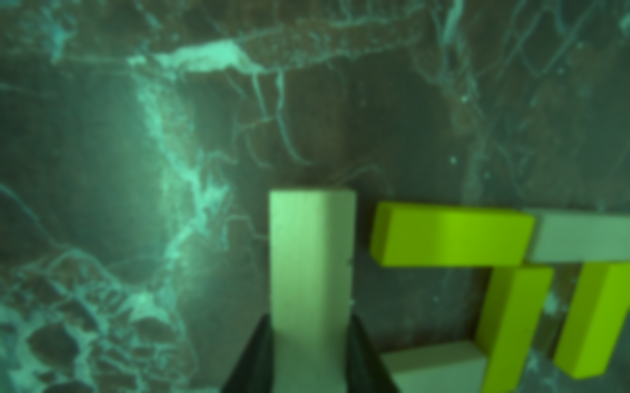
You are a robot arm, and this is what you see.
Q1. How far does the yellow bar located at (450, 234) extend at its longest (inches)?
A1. Approximately 3.7 in.

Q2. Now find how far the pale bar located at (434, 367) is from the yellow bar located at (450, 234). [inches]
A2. I'd say 3.3 in.

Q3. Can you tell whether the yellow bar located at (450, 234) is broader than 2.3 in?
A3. No

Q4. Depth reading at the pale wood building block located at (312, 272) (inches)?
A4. I'd estimate 3.1 in.

